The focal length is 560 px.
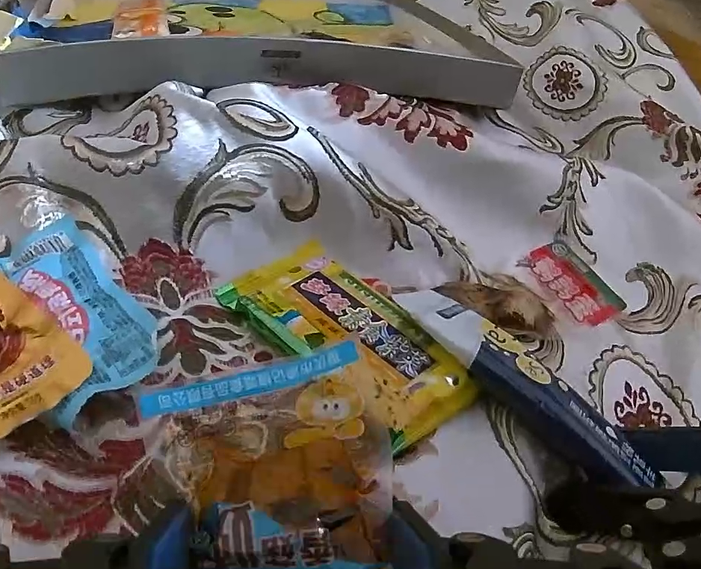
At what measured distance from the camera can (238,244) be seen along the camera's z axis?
0.252 metres

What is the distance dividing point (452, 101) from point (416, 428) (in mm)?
266

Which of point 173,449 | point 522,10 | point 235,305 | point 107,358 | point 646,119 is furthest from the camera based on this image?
point 522,10

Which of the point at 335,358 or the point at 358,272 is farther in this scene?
the point at 358,272

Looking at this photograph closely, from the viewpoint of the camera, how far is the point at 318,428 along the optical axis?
147 millimetres

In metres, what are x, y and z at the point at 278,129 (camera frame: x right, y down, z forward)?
(-0.032, -0.072, 0.248)

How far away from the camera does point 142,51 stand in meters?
0.283

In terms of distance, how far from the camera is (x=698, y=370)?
242mm

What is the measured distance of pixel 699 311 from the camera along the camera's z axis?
262 millimetres

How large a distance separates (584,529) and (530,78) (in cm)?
38.2

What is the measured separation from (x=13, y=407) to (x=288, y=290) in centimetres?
12.4

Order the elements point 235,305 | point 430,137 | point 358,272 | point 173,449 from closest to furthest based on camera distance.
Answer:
point 173,449, point 235,305, point 358,272, point 430,137

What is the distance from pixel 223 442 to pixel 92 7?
0.459 m

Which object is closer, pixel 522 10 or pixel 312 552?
pixel 312 552

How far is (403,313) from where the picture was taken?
230 millimetres

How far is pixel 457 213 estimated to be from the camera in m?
0.302

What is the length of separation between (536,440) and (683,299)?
0.148m

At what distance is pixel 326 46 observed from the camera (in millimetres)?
317

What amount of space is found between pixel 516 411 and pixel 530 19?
40.3cm

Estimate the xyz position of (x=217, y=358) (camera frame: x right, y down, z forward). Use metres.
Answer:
(-0.053, 0.030, 0.218)

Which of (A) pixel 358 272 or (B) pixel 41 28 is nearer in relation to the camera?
(A) pixel 358 272

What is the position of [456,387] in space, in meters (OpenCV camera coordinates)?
(0.040, 0.038, 0.205)

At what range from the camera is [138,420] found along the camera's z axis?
0.183 meters
